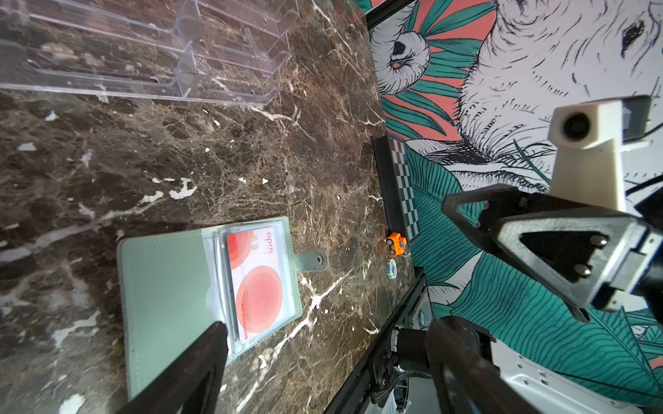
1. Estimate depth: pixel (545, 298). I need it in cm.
around 54.7 centimetres
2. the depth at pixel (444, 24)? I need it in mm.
around 624 millimetres
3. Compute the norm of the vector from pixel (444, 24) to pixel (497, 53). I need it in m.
around 0.157 metres
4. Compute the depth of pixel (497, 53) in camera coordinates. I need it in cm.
around 56.4 centimetres
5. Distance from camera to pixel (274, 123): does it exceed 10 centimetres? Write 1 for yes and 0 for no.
1
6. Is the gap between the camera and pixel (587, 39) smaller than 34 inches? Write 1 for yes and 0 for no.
1
